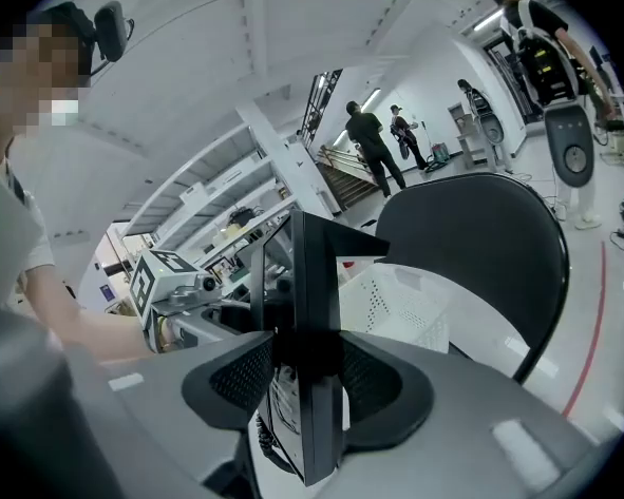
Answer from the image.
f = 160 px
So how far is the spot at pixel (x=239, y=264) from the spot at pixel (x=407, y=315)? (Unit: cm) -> Around 165.7 centimetres, point to point.
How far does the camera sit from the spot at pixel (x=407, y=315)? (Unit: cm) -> I'd estimate 39.2 centimetres.
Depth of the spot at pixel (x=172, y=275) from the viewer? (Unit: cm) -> 13.8 centimetres, roughly.
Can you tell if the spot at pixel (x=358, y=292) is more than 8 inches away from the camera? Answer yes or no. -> yes
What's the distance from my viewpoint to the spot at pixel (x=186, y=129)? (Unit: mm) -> It's roughly 1508 millimetres from the lens.
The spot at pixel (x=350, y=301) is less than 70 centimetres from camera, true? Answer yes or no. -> yes
